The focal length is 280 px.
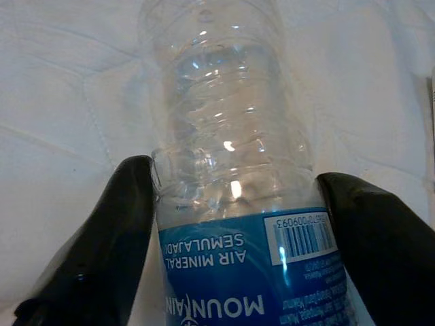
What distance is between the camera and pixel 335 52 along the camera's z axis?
0.473 ft

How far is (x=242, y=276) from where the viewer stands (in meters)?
0.065

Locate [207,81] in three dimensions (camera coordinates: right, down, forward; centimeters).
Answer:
(-0.4, -2.8, 9.9)

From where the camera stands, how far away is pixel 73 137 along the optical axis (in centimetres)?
12.4

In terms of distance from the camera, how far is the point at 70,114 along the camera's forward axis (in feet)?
0.424

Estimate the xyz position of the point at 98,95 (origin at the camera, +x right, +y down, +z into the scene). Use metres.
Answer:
(-0.058, -0.031, 0.133)

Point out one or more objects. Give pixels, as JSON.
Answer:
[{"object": "clear plastic water bottle", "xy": [227, 170]}]

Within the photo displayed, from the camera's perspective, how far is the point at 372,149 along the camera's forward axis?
0.119 metres

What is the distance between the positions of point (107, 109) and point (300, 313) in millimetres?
113

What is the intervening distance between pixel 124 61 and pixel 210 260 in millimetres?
113

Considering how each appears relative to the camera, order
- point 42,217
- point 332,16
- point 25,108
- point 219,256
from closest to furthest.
point 219,256 → point 42,217 → point 25,108 → point 332,16

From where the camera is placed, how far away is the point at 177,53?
0.363 feet

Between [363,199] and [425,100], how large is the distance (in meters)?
0.091

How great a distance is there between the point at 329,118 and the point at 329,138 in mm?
10

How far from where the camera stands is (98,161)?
0.117 metres

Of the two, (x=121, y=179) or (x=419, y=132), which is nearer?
(x=121, y=179)

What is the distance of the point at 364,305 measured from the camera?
2.96 inches

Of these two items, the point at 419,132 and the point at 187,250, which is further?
the point at 419,132
